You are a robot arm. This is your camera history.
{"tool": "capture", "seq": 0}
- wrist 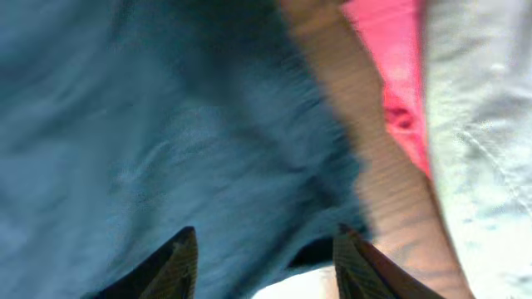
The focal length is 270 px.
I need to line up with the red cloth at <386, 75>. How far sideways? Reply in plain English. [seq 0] The left-right offset of the red cloth at <386, 75> with respect to the end effector is 3.0 inches right.
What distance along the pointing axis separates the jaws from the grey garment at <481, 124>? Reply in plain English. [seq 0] For the fingertips to be even with the grey garment at <481, 124>, the arm must advance 3.5 inches.
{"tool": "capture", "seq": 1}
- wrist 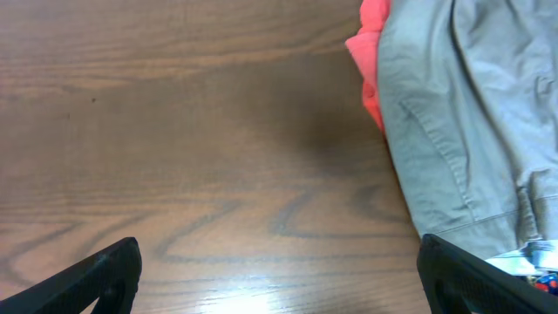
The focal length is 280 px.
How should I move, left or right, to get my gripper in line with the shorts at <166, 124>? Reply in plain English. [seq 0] Relative to the gripper, the shorts at <166, 124> is on the left.
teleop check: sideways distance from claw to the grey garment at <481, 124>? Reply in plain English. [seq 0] The arm's lateral step to align the jaws with the grey garment at <481, 124> is 5.4 inches right.
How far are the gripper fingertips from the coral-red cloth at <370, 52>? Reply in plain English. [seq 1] Measured from the fingertips, the coral-red cloth at <370, 52> is 12.4 inches away.
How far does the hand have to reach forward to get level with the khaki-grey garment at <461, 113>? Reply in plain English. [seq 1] Counting only the direction the gripper points, the khaki-grey garment at <461, 113> is ahead of the jaw tips by 8.9 inches.
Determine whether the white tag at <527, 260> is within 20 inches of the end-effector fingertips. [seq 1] Yes
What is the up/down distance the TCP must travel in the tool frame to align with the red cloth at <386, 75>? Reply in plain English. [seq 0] In the wrist camera image, the vertical offset of the red cloth at <386, 75> from the gripper's pointing line is 1.7 inches up.
